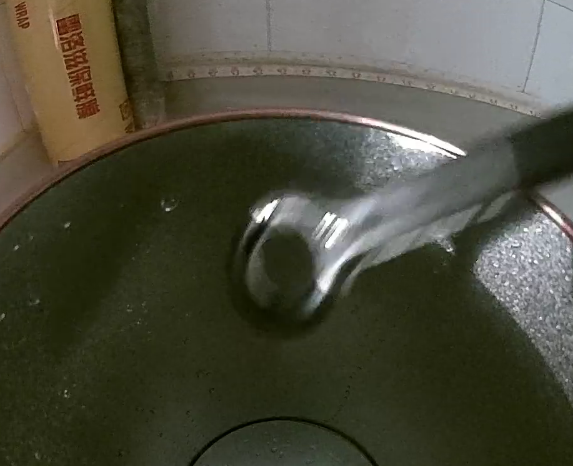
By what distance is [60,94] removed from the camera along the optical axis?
0.307m

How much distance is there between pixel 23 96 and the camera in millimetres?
312

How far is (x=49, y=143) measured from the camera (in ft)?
1.141

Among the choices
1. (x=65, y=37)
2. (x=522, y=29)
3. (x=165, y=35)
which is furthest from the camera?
(x=165, y=35)

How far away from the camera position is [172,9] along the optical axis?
1.341ft

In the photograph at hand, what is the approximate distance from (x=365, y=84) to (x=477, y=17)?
0.165m

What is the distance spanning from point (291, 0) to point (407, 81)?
6.42 inches

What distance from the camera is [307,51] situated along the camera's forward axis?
1.406 feet

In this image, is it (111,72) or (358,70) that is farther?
(358,70)

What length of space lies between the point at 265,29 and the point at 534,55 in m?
0.324

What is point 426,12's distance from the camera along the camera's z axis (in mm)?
371

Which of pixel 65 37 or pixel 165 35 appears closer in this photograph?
pixel 65 37

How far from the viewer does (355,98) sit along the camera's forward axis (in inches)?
17.38

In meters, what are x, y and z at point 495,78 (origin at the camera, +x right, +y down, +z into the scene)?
(0.251, -0.203, 0.400)

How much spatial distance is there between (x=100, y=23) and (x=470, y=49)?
39.1 centimetres

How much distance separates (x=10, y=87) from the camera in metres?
0.290

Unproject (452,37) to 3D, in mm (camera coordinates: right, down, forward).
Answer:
(190, -239, 383)
